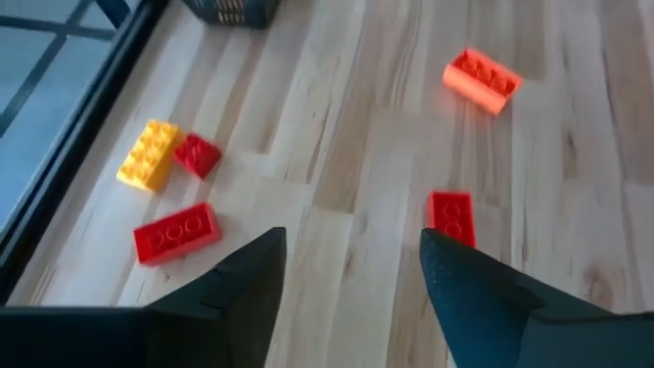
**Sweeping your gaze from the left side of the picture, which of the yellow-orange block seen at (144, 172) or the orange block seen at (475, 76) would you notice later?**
The orange block

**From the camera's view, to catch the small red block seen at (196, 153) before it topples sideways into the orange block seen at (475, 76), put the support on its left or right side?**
Right

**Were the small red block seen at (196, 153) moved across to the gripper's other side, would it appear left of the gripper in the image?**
No

